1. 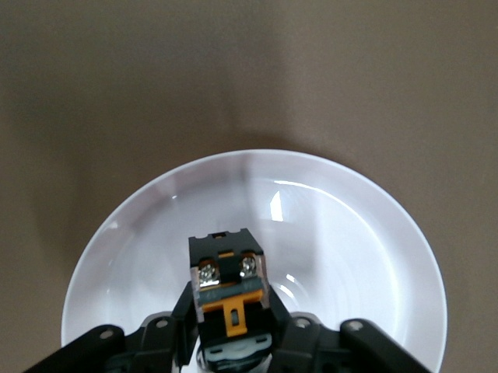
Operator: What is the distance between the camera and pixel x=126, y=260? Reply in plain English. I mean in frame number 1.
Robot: Estimated at 5.7 inches.
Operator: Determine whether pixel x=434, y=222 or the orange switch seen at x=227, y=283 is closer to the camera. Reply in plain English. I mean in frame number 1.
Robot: The orange switch seen at x=227, y=283, I think.
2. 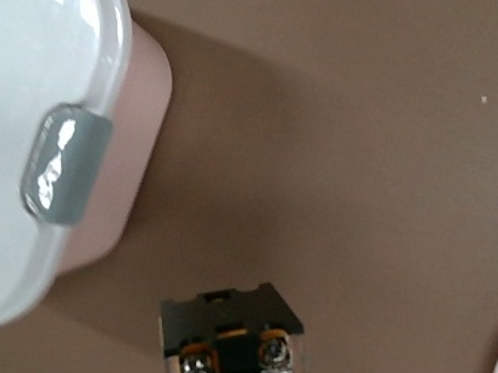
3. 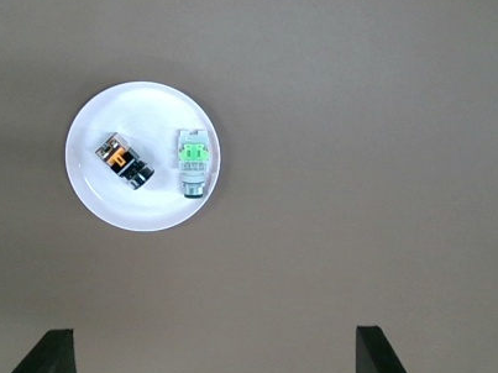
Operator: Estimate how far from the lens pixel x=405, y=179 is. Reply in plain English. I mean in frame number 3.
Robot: Depth: 25.2 inches.
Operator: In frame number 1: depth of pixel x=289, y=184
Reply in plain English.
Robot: The depth is 5.7 inches.
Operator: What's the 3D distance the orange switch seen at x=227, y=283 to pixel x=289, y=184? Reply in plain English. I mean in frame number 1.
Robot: Approximately 2.2 inches.
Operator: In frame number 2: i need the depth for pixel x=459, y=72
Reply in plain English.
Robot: It's about 16.2 inches away.
